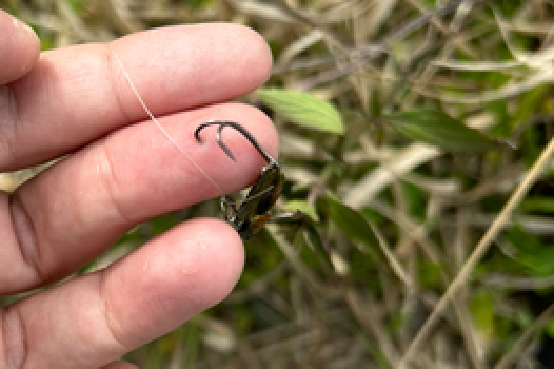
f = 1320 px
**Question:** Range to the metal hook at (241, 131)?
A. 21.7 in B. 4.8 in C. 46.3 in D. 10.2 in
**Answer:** D.

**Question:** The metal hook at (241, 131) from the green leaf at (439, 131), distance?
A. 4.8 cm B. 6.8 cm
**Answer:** A.

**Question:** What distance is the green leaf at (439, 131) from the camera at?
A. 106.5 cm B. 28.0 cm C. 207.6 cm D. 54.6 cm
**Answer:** B.

